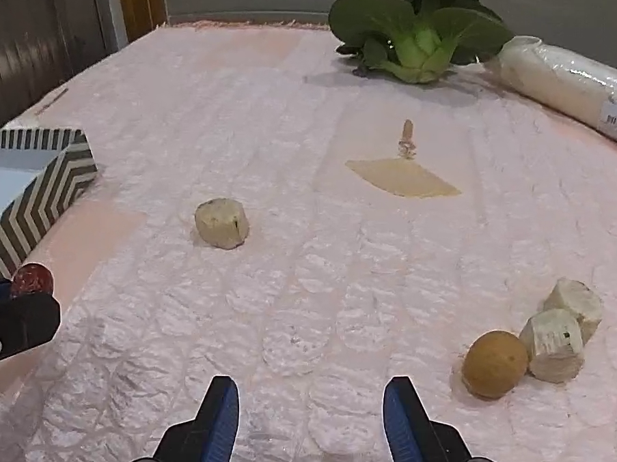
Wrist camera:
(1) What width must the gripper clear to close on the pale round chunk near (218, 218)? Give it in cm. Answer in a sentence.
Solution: The physical width of the pale round chunk near (218, 218) comes out to 2.6 centimeters.
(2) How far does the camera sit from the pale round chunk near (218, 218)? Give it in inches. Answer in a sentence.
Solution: Looking through the camera, the pale round chunk near (218, 218) is about 8.4 inches away.
